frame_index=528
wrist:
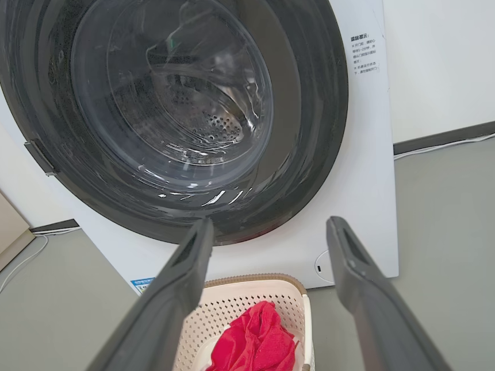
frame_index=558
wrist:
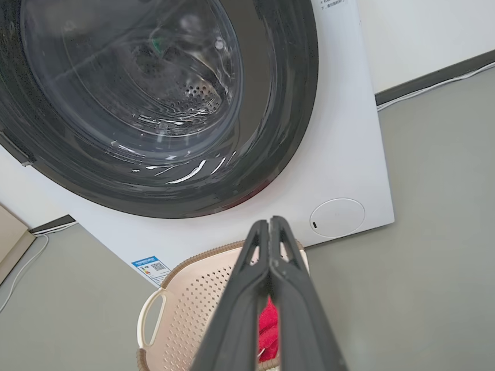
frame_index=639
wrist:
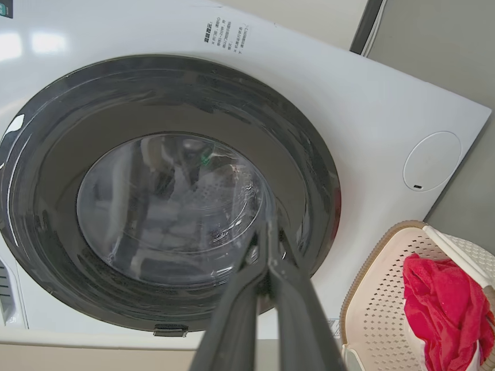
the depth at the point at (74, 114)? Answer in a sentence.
In this image, the depth of the point at (74, 114) is roughly 337 millimeters.

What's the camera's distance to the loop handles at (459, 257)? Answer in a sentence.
The depth of the loop handles at (459, 257) is 303 millimeters.

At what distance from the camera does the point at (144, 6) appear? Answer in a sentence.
As far as I can tell, the point at (144, 6) is 327 millimeters from the camera.

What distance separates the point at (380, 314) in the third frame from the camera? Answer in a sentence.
The distance from the camera to the point at (380, 314) in the third frame is 517 millimeters.

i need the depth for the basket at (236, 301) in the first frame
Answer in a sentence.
As far as I can tell, the basket at (236, 301) in the first frame is 532 millimeters from the camera.

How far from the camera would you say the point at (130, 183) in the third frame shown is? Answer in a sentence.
The point at (130, 183) in the third frame shown lies at roughly 419 millimeters from the camera.

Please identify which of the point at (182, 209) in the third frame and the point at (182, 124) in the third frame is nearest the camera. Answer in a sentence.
Of the point at (182, 209) in the third frame and the point at (182, 124) in the third frame, the one in front from the camera's view is the point at (182, 124) in the third frame.

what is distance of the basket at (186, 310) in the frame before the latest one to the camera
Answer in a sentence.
From the lens, the basket at (186, 310) in the frame before the latest one is about 570 millimeters away.

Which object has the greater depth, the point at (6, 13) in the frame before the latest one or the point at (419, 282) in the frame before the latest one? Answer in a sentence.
Between the point at (6, 13) in the frame before the latest one and the point at (419, 282) in the frame before the latest one, the greater distance from the camera belongs to the point at (419, 282) in the frame before the latest one.

